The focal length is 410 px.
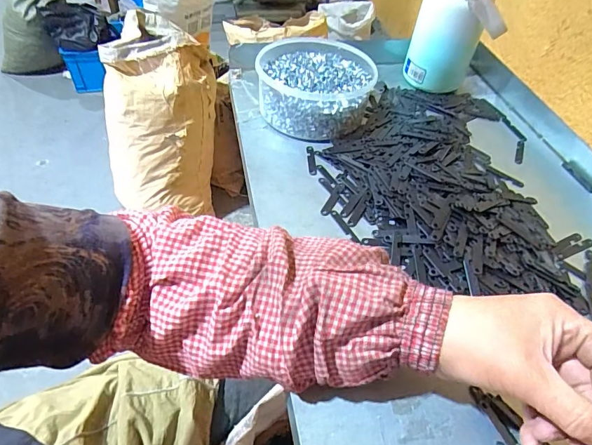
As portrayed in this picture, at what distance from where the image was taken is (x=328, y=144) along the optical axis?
1.649 ft

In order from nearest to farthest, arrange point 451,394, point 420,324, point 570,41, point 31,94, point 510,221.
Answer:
point 420,324, point 451,394, point 510,221, point 570,41, point 31,94

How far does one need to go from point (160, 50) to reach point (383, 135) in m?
0.83

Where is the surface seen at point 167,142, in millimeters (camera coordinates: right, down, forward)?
(-379, -235, 1191)

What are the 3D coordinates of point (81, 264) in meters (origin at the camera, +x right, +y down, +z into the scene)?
(-0.130, 0.025, 0.248)

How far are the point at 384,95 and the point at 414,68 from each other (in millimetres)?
65

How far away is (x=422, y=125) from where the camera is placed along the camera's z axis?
1.749 feet

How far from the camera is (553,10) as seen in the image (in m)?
1.40

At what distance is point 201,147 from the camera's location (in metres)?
1.27

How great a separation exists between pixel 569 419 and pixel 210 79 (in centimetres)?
123.0

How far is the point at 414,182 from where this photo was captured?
43.7 cm

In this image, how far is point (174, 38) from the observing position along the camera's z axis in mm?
1129

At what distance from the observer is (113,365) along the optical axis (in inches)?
22.42

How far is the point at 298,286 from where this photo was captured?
27.1 centimetres

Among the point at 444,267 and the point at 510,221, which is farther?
the point at 510,221

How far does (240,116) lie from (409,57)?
0.909ft

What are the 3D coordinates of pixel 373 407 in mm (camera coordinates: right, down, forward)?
(56, 134, 299)

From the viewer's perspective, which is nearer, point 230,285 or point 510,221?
point 230,285

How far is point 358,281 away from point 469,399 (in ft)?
0.46

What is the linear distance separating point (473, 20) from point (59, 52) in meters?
1.90

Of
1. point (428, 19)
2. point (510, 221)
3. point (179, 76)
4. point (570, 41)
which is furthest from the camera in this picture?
point (570, 41)

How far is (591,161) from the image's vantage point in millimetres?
482

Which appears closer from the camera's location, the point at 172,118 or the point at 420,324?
the point at 420,324
